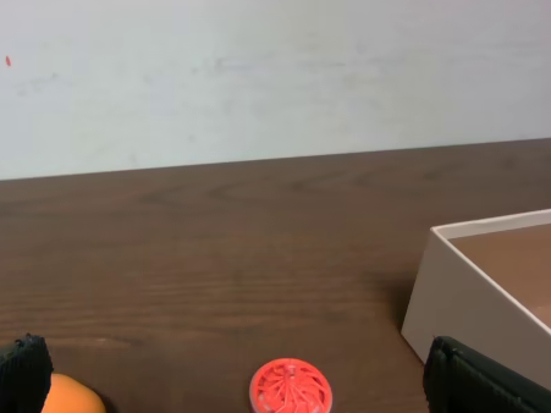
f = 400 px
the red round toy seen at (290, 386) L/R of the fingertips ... right
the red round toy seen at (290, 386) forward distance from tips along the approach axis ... 0.107 metres
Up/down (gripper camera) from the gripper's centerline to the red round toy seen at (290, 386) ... down
